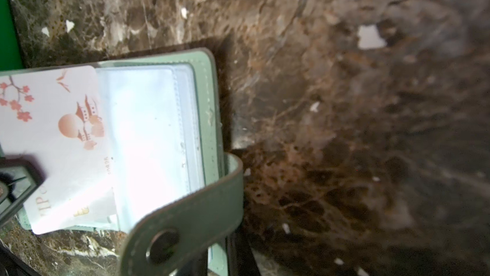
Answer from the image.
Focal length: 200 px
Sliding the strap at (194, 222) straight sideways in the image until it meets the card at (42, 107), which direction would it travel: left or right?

left

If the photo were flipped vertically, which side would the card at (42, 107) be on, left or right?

left

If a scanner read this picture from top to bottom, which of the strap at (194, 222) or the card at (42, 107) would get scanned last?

the strap

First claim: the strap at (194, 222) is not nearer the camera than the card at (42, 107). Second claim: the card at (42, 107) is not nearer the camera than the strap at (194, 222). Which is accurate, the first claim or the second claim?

the second claim

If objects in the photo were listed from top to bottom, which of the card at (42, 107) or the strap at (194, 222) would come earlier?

the card

